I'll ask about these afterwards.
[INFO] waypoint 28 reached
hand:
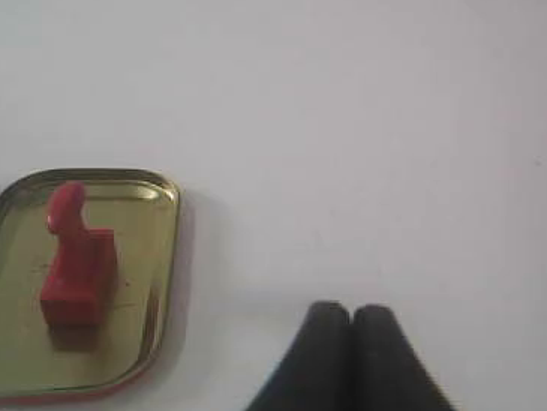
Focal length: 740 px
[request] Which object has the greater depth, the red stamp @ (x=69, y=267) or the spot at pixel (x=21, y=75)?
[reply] The spot at pixel (x=21, y=75).
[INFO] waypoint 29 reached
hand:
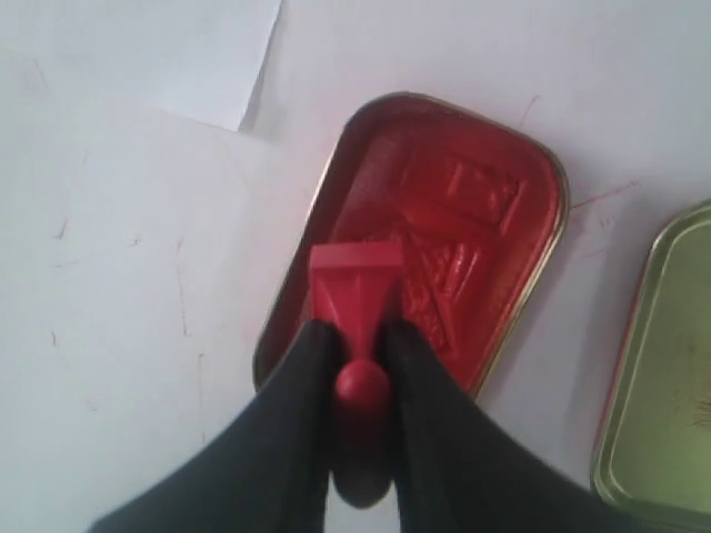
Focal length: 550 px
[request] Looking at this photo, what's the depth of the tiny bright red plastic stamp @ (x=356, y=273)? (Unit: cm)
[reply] 10.7 cm.
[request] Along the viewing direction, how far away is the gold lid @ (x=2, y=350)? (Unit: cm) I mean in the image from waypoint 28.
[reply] 32.8 cm.
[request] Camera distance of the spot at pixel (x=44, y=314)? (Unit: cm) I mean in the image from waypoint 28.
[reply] 33.6 cm.
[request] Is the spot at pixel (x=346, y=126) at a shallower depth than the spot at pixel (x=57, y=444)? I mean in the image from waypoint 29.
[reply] Yes.
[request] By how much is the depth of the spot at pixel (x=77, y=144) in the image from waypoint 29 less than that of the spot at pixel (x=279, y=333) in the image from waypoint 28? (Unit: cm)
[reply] 11.0 cm.
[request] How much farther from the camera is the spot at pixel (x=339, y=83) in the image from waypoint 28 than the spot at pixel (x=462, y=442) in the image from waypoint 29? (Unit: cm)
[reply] 41.3 cm.
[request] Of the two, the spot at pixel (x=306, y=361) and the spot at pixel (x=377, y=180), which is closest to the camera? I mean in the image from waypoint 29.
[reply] The spot at pixel (x=306, y=361).
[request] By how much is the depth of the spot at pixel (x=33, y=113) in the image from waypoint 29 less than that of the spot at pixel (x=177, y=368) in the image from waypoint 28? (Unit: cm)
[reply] 9.8 cm.
